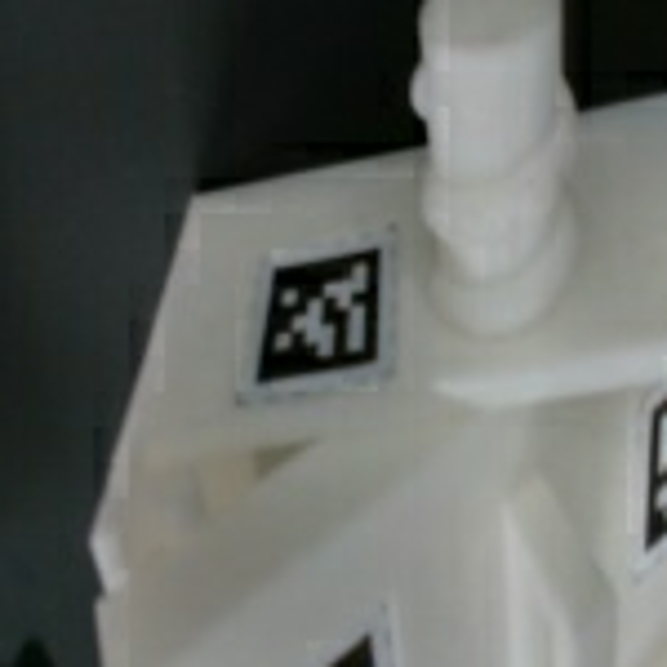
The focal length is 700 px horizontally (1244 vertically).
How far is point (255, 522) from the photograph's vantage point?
10.2cm

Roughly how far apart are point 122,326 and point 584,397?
0.102 meters

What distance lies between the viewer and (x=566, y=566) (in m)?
0.102

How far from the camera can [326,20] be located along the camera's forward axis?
13.6 cm

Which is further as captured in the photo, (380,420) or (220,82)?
(220,82)

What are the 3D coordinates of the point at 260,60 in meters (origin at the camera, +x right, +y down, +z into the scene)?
(-0.014, -0.030, 0.139)

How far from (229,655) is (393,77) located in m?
0.072

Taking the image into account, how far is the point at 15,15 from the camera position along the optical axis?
0.464ft

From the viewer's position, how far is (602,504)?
12.1 cm

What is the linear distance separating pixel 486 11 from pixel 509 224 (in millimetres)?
18

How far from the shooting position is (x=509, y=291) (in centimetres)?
10.4

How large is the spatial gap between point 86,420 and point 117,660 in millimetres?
83

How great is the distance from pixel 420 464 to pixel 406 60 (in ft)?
0.175

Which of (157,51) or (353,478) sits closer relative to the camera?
(353,478)

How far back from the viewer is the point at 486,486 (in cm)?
10.8

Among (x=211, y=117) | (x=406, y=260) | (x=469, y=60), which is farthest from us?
(x=211, y=117)

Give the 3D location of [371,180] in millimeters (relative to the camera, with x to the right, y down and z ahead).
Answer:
(8, -17, 139)

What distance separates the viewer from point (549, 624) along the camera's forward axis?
10.4cm

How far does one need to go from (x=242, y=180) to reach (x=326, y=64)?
23mm

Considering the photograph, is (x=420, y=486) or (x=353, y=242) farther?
(x=353, y=242)

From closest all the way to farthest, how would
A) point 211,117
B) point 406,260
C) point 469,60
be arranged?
point 469,60 < point 406,260 < point 211,117

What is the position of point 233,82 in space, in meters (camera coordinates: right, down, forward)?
(-0.020, -0.028, 0.141)

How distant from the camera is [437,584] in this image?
0.110 meters
